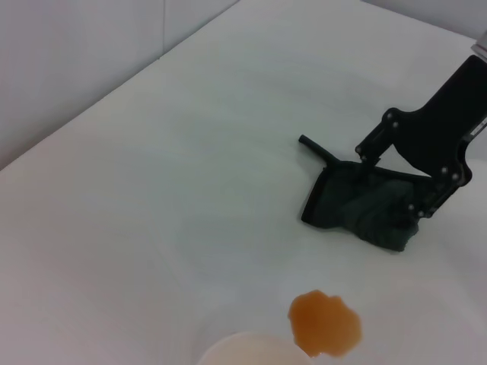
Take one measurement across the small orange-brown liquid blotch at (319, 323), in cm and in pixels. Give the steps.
Physical size ≈ 5.5 cm
Edge pixels: (291, 323), (360, 323)
Size in pixels = 360 - 291 = 69 px
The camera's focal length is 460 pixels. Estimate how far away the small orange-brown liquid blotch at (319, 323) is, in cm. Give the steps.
Depth = focal length * physical size / size in pixels = 460 * 5.5 / 69 = 36.7 cm
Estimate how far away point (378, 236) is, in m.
0.418
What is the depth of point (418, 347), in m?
0.359
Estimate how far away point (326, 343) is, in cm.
35.0
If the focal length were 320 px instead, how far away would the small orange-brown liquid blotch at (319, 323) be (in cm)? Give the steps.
Depth = focal length * physical size / size in pixels = 320 * 5.5 / 69 = 25.5 cm
